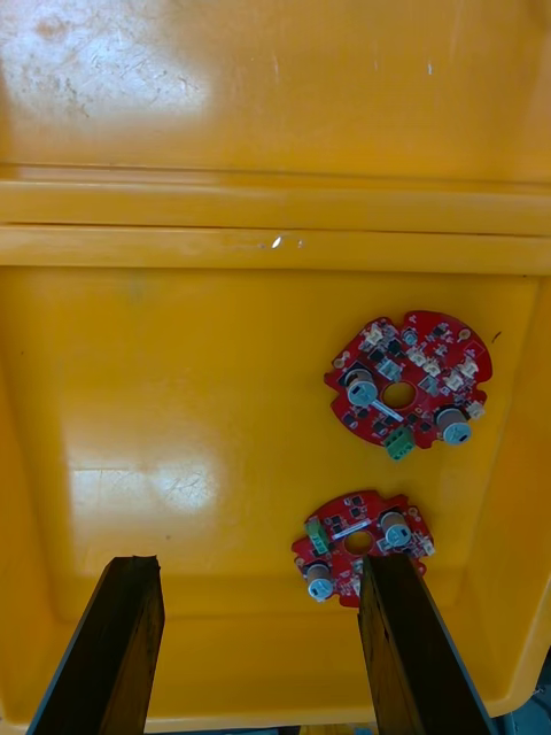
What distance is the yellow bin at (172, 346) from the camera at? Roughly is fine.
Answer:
Close to 25 cm.
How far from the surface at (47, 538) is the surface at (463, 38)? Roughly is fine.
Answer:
approx 37 cm
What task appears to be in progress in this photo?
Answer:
Picking circuit boards from a bin
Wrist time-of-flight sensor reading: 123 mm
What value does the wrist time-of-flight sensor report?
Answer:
The wrist time-of-flight sensor reports 123 mm.
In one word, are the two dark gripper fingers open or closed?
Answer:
Open
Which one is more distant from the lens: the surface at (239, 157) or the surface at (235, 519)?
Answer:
Farther: the surface at (235, 519)
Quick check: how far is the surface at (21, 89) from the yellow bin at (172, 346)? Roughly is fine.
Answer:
Roughly 14 cm in a straight line.
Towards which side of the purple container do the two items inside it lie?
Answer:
The container is orange-yellow rather than purple, and the two items lie towards its right side.
